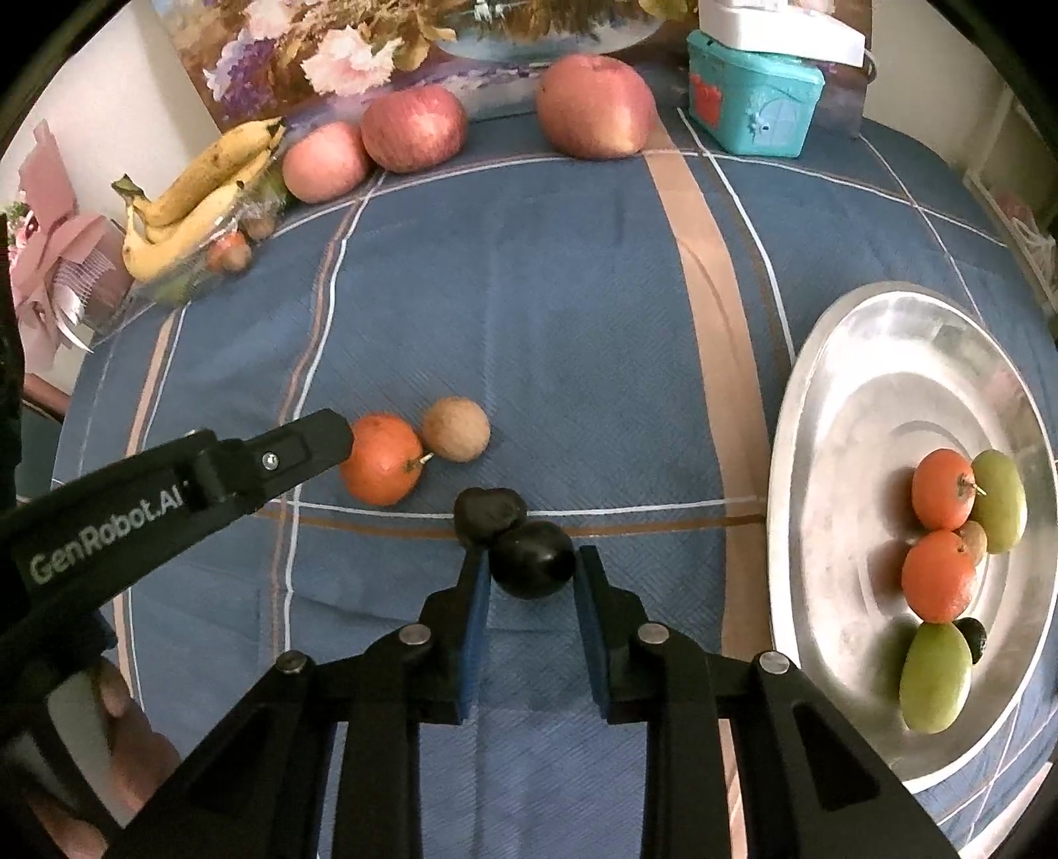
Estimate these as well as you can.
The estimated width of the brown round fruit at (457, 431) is 2.6 cm.
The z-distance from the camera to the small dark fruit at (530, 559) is 11.3 cm.
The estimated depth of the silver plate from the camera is 12.8 cm.
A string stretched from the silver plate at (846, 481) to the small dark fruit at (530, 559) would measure 13.1 cm.
